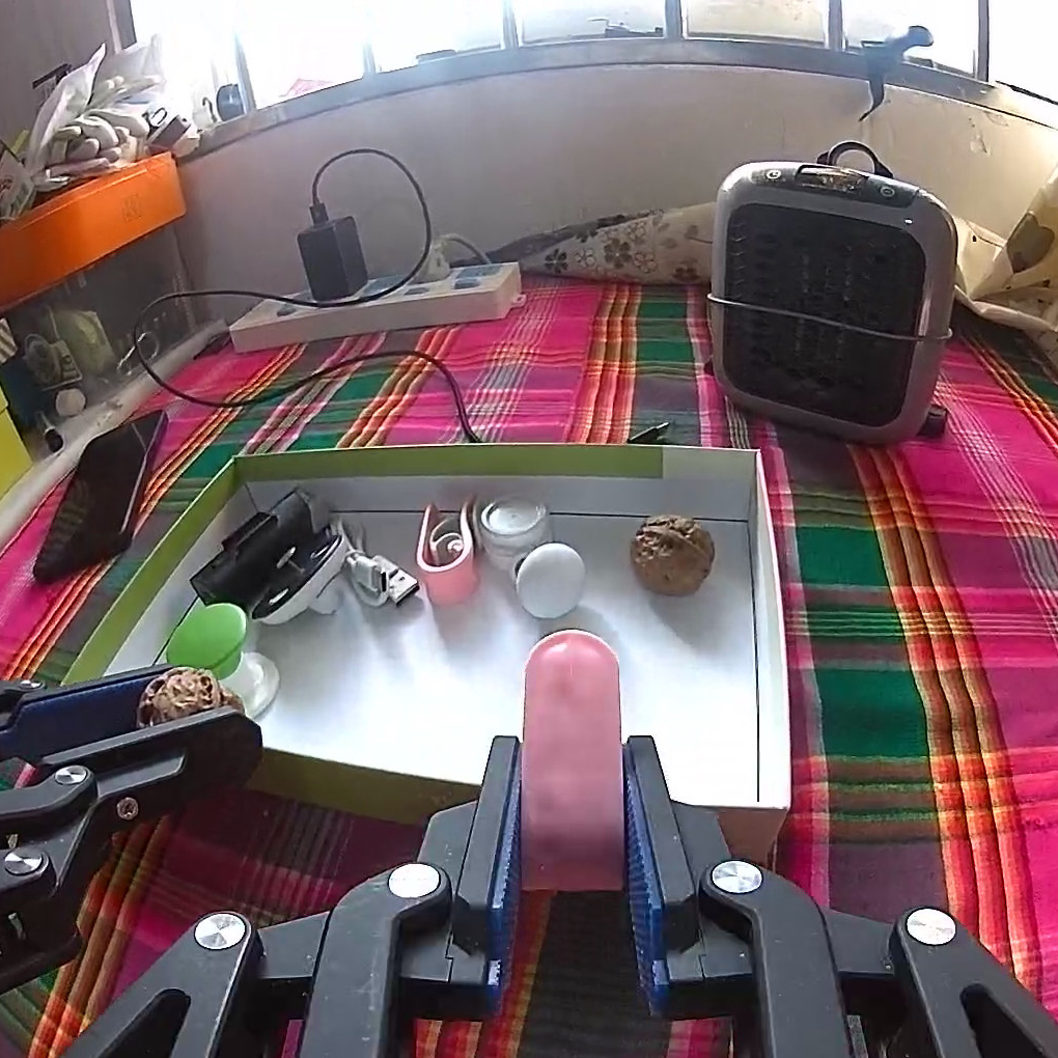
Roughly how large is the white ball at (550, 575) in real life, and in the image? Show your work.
True span: about 2.6 cm
Endpoints: (550, 543), (550, 618)
Apparent span = 618 - 543 = 75 px
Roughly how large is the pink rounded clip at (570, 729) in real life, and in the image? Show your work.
True span: about 4.8 cm
Endpoints: (568, 631), (574, 890)
Apparent span = sqrt((574 - 568)^2 + (890 - 631)^2) = 259 px
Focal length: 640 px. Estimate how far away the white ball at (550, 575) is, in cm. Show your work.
Distance from the camera = focal length * true span / apparent span = 640 * 2.6 / 75 = 22.2 cm
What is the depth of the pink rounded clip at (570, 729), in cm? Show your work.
Distance from the camera = focal length * true span / apparent span = 640 * 4.8 / 259 = 11.9 cm
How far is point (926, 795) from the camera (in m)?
0.165
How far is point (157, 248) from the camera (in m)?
0.492
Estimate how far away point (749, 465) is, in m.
0.235
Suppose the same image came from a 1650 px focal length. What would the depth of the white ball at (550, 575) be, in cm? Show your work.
Distance from the camera = focal length * true span / apparent span = 1650 * 2.6 / 75 = 57.2 cm
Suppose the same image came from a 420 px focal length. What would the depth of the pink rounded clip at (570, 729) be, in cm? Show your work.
Distance from the camera = focal length * true span / apparent span = 420 * 4.8 / 259 = 7.8 cm
